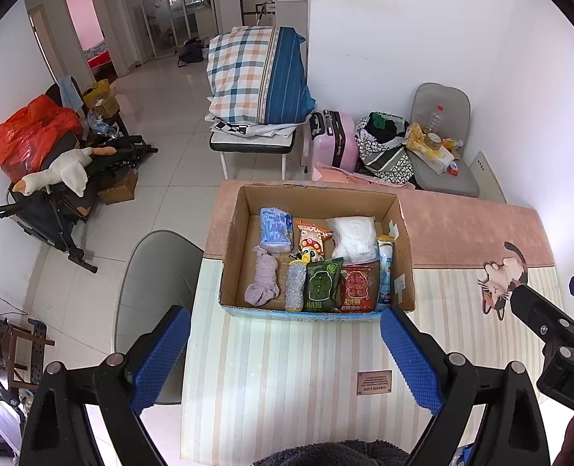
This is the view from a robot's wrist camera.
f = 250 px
### Could you check if the box at x=316, y=244 is closer to the camera than 0.3 meters? (yes/no)
no

### Could you check if pixel x=218, y=260 is closer to the camera than 1.3 meters? (yes/no)
yes

### Could you check if pixel x=205, y=347 is closer to the camera than 0.87 meters? (yes/no)
yes

### Could you check if pixel x=91, y=244 is closer to the camera than 0.9 meters? (yes/no)
no

### Could you check if pixel x=116, y=71 is closer to the camera than 1.3 meters? (yes/no)
no

### Could you check if pixel x=231, y=105 is closer to the camera than 2 meters? (yes/no)
yes

